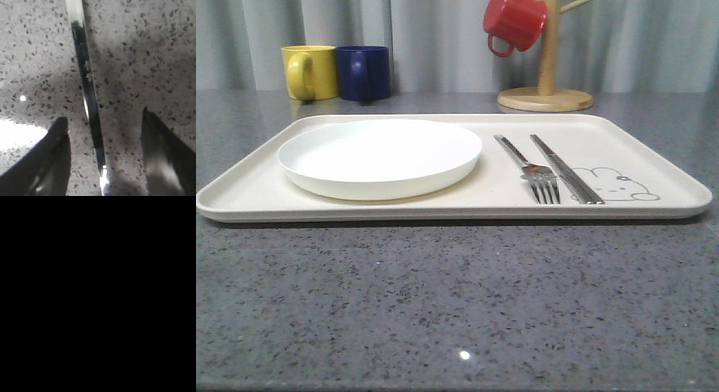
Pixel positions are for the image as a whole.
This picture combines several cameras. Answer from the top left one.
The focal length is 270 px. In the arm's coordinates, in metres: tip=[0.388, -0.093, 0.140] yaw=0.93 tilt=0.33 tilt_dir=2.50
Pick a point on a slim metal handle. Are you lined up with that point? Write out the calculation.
Slim metal handle: pixel (78, 45)
Going straight down, the gripper lands at: (107, 119)
Error right in the picture ≈ -0.014 m
Error up in the picture ≈ 0.039 m
Picture right, in the arm's axes = (cos(yaw), sin(yaw)) = (cos(0.93), sin(0.93)) = (0.598, 0.802)
Picture up, in the arm's axes = (-sin(yaw), cos(yaw)) = (-0.802, 0.598)
Move = error right × picture right + error up × picture up = -0.014 × (0.598, 0.802) + 0.039 × (-0.802, 0.598) = (-0.040, 0.012) m
New position = tip + move = (0.388, -0.093) + (-0.040, 0.012) = (0.348, -0.081) m
Distance to move = √((-0.040)² + 0.012²) = 0.042 m
Lined up (within 0.02 m)? 0.042 ≥ 0.02, so no
